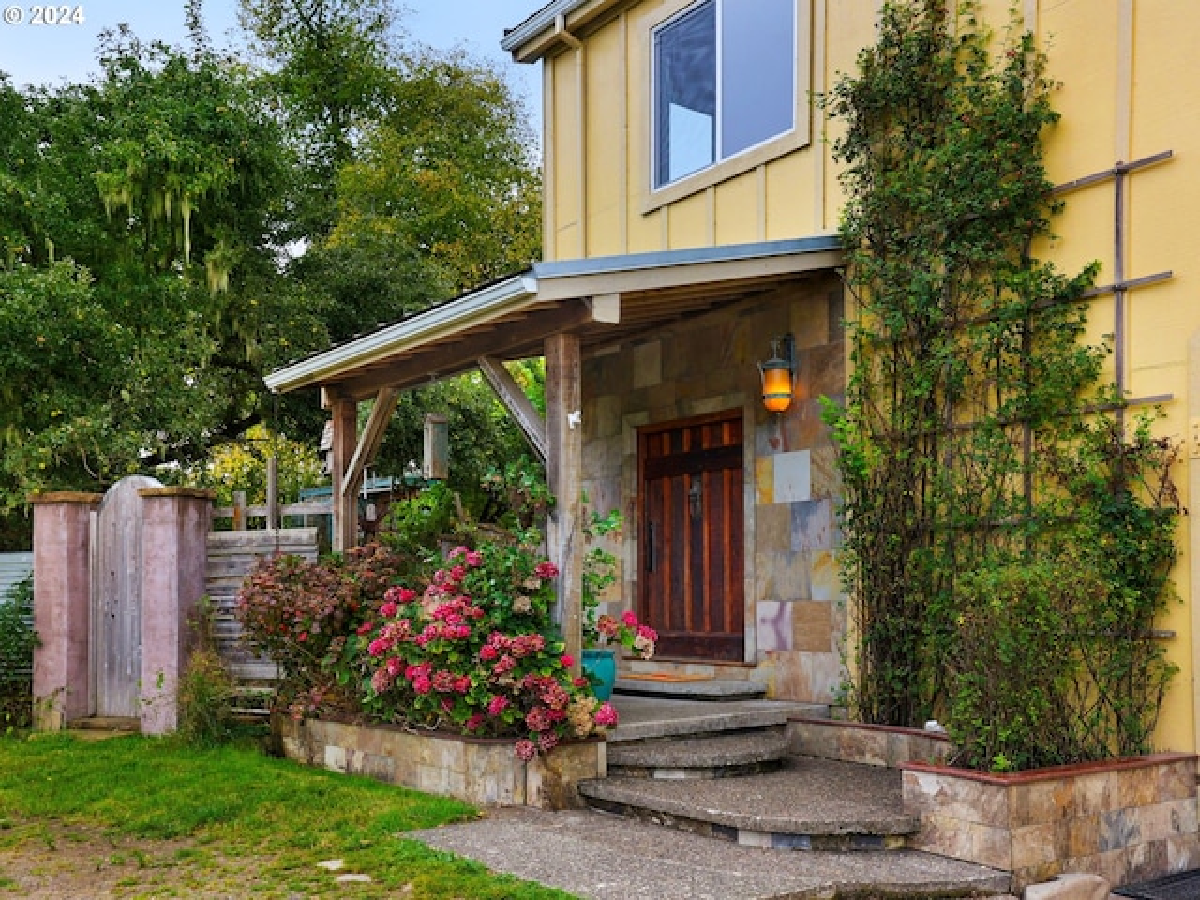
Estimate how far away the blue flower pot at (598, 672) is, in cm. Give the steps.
Edges: (598, 648), (598, 700)
Real span: about 29.5 cm
Span in pixels = 700 - 648 = 52 px
Focal length: about 1190 px
Distance from the camera = focal length * real span / span in pixels = 1190 * 29.5 / 52 = 675.1 cm
